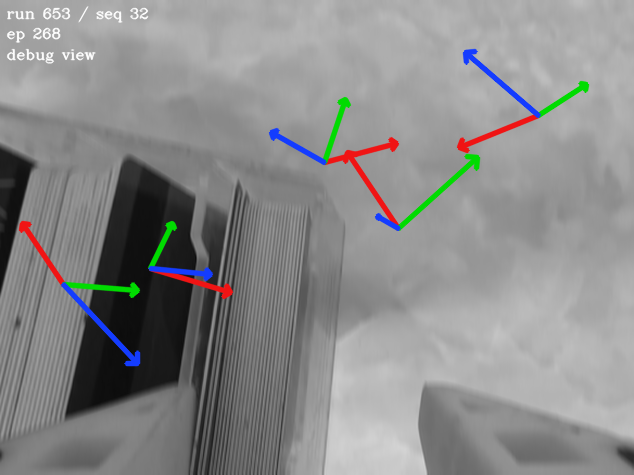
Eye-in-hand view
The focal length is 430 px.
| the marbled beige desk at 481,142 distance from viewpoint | 7.6 inches |
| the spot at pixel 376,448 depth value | 6.2 inches |
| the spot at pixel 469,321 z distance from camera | 6.9 inches |
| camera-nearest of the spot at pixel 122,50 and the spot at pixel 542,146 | The spot at pixel 122,50 |
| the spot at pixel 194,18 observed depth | 7.0 inches |
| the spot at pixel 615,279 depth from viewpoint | 7.5 inches |
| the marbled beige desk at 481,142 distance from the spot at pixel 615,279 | 3.4 inches |
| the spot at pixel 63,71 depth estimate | 6.4 inches |
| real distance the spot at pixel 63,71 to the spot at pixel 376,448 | 7.4 inches |
